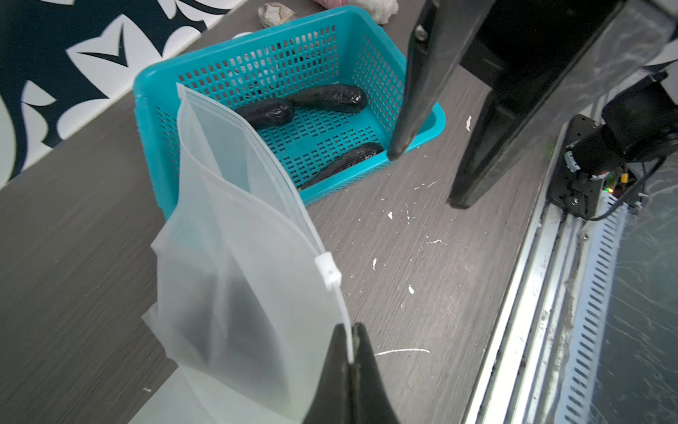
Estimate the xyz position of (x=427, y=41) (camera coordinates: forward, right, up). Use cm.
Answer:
(9.9, 3.4, 6.3)

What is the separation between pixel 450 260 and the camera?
1.147 ft

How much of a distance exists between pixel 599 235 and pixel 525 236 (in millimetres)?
115

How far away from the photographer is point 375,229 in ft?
1.185

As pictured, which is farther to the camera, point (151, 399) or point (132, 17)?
point (132, 17)

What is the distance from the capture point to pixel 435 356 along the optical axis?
1.002 feet

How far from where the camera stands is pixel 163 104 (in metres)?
0.332

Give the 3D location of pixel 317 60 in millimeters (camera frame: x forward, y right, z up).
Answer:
(414, -48, 234)

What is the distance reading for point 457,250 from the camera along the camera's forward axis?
0.355 meters

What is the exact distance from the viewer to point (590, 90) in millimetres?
78

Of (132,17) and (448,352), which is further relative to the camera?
(132,17)

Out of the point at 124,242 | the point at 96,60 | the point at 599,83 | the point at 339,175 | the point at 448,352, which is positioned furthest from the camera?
the point at 96,60

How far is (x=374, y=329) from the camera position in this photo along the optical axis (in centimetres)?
31.4

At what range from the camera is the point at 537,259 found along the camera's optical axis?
1.158 ft

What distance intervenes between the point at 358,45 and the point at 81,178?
0.488 meters

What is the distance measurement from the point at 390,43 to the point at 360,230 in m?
0.267

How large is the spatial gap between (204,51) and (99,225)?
282mm

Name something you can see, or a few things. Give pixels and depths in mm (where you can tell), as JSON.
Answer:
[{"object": "basket", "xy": [227, 47], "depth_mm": 334}, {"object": "white slider", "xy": [327, 269]}]
